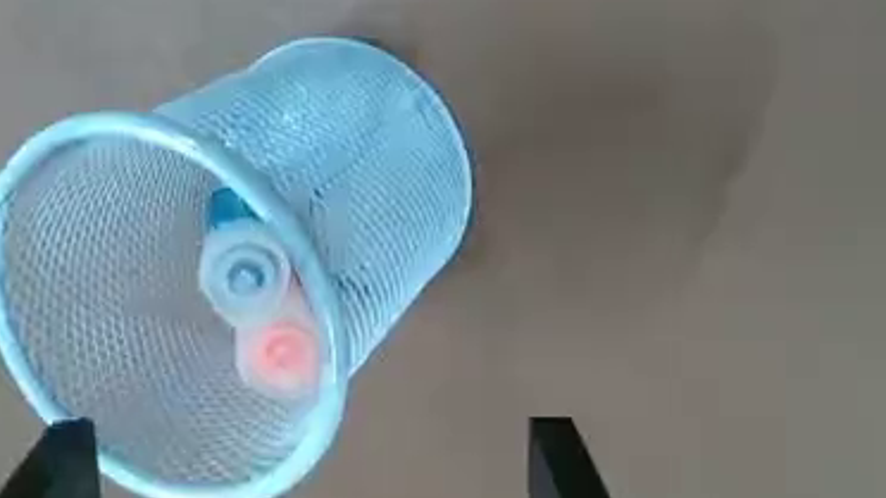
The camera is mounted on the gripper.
Q1. Find the distance between the orange pencil at (279, 353) and the camera. Measure in meters. Leave out the unit.
A1. 0.186

Q2. Left or right: which way must the jaws travel to line up with the light-blue pen at (241, 268)?
A2. left

Q3. Sideways distance, fingertips to the orange pencil at (279, 353) in meters? Leave out the unit. Positive means left.
A3. 0.010

Q4. Guess how far the light-blue pen at (241, 268) is from the lens. Measure in meters. Leave out the unit.
A4. 0.186

